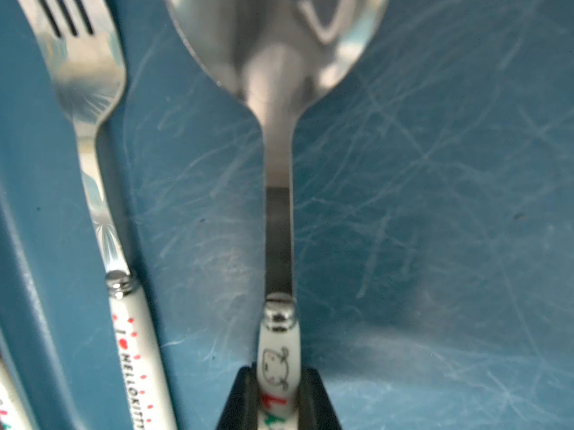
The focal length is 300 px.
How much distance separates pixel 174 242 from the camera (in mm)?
90

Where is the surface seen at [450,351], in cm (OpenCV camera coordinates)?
(4.8, 3.7, 9.0)

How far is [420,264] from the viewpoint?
0.081 metres

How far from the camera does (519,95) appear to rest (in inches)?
2.55

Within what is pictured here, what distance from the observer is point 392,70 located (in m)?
0.066

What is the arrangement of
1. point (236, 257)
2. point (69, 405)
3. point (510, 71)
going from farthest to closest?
point (69, 405)
point (236, 257)
point (510, 71)

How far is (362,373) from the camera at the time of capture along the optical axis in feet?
0.319

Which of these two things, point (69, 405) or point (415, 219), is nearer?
point (415, 219)

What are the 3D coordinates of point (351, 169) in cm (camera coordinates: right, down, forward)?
(1.6, -1.0, 7.5)

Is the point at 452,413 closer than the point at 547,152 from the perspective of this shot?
No

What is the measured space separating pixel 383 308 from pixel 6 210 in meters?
0.123

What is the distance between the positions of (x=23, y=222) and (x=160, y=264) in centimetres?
5.0

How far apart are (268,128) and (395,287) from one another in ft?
0.175

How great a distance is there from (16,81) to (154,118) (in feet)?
0.138

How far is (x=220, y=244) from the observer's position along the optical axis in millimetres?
88

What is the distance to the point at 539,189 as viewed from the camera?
71 mm

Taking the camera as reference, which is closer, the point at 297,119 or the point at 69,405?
the point at 297,119

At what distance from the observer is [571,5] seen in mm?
58

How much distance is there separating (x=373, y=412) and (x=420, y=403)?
16 mm

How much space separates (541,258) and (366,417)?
0.071 m

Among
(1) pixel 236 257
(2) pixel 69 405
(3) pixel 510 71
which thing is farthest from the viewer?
(2) pixel 69 405

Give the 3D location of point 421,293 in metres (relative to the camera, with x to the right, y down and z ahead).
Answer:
(0.037, 0.020, 0.084)

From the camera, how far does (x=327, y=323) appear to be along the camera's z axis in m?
0.092
